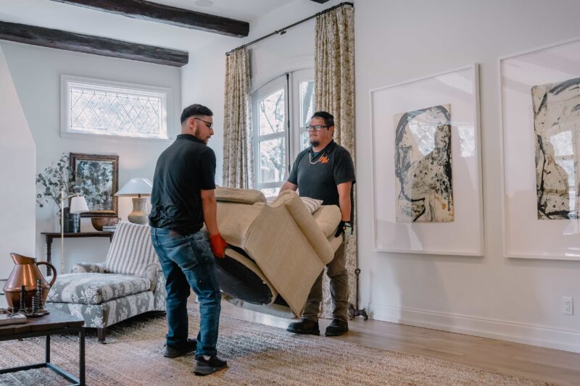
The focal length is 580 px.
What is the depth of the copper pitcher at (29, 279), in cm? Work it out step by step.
Opposite edges: (16, 253), (16, 309)
Actual size ~ 30.8 cm
Size in the image = 309 - 253 = 56 px
Depth = focal length * actual size / size in the image = 580 * 30.8 / 56 = 319.0 cm
